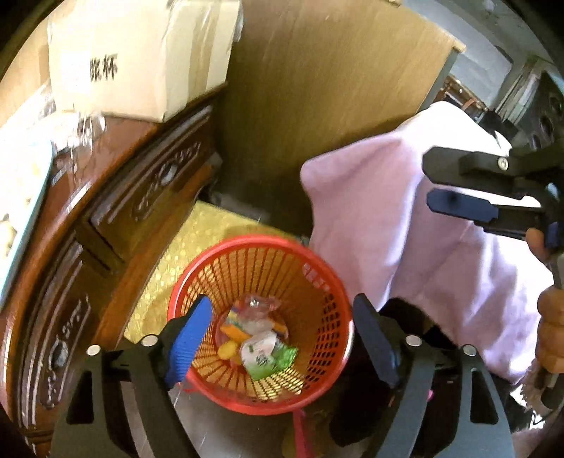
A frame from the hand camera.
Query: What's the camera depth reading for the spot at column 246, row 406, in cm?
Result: 16.8 centimetres
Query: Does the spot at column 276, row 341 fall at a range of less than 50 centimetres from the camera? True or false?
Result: true
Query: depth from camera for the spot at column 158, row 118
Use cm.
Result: 22.7 centimetres
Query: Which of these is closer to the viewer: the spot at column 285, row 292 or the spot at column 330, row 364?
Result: the spot at column 330, row 364
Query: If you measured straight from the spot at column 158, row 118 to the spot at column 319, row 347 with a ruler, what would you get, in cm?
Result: 38.7 centimetres
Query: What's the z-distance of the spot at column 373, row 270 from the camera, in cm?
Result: 19.7 centimetres
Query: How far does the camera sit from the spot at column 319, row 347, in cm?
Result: 27.1 centimetres
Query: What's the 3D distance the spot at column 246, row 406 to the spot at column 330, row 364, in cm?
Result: 10.5 centimetres
